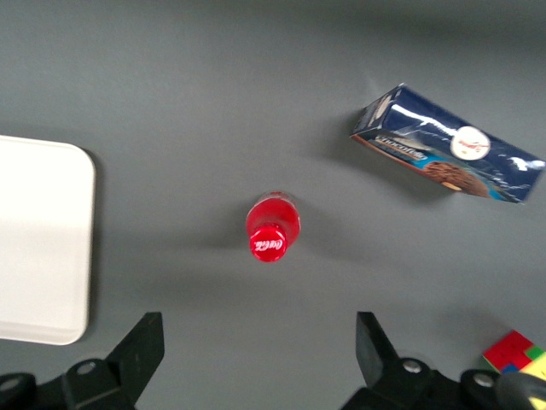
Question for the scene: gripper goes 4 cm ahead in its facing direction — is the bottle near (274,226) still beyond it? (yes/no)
Yes
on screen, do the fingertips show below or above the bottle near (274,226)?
Below
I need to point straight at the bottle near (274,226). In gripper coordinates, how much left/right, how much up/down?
Right 0.7 cm and up 2.5 cm
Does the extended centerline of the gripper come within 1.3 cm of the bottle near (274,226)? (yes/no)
No
